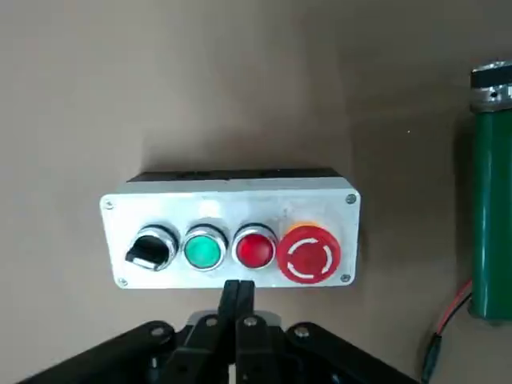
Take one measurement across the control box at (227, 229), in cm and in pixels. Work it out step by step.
True span ~ 16.9 cm
Edges: (104, 232), (358, 226)
Apparent span = sqrt((358 - 104)**2 + (232 - 226)**2) = 254 px
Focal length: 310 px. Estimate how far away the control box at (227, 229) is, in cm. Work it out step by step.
Depth = focal length * true span / apparent span = 310 * 16.9 / 254 = 20.6 cm
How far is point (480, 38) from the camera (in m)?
0.230
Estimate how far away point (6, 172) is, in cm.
26.4
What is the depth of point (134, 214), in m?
0.204
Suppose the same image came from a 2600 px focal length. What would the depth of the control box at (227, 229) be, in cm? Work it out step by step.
Depth = focal length * true span / apparent span = 2600 * 16.9 / 254 = 173.0 cm
